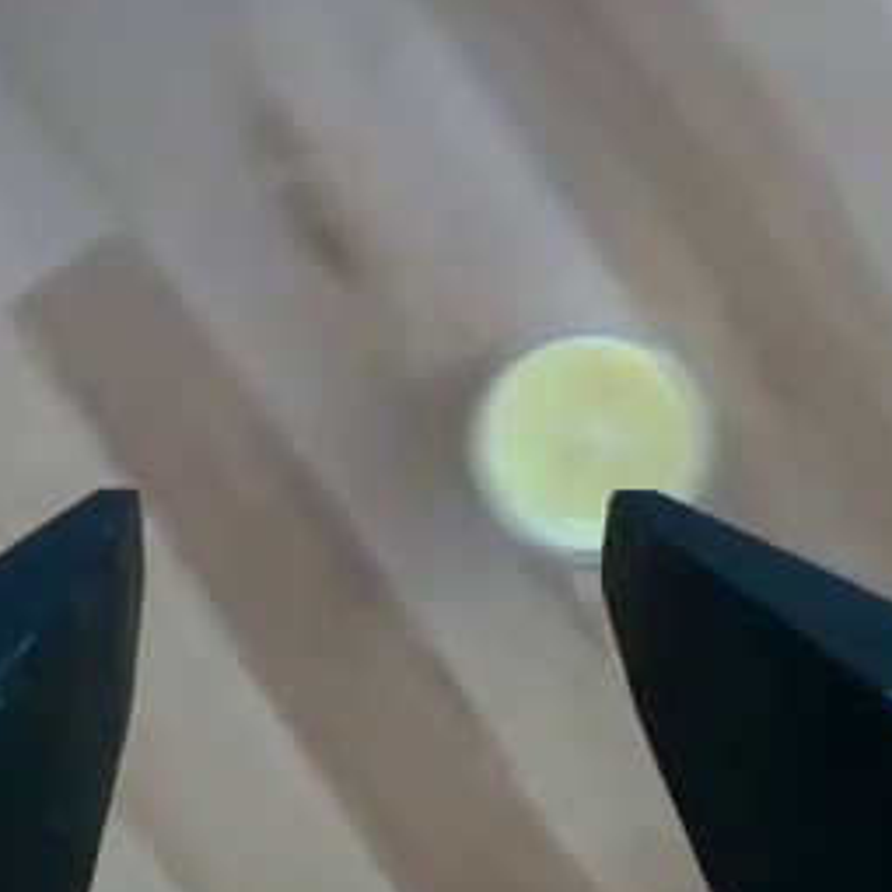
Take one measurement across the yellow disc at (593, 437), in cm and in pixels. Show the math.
Actual size ~ 5.1 cm
Edge pixels: (489, 506), (688, 375)
Size in the image = sqrt((688 - 489)**2 + (506 - 375)**2) = 238 px
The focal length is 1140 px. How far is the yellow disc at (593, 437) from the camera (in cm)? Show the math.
Depth = focal length * actual size / size in the image = 1140 * 5.1 / 238 = 24.4 cm
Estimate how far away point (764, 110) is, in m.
0.263
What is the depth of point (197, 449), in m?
0.293
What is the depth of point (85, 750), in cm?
8.4
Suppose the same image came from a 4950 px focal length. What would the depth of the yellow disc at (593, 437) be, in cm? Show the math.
Depth = focal length * actual size / size in the image = 4950 * 5.1 / 238 = 106.1 cm
